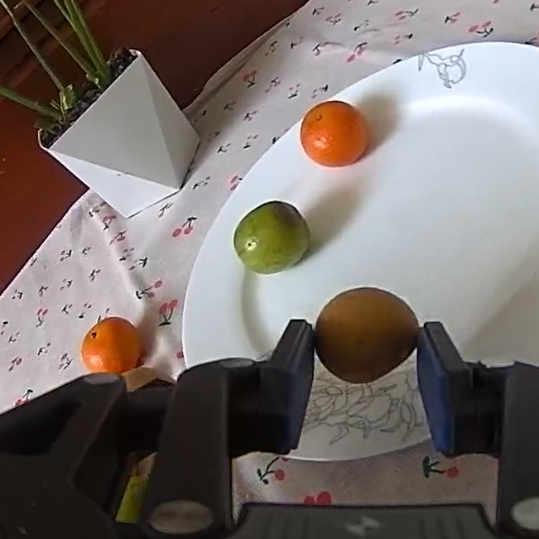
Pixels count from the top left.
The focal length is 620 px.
Input: If the camera panned left, would the white plate at (486,204)'s distance from the centre of the view grow?
Output: yes
Input: Which side should I shove the white plate at (486,204) from, right or left, so it slides out of the frame across the closer side edge?
Output: left
Input: Does a band rising from the image's bottom edge touch the orange at (334,129) before it touches the green fruit at (270,241)?
Output: no
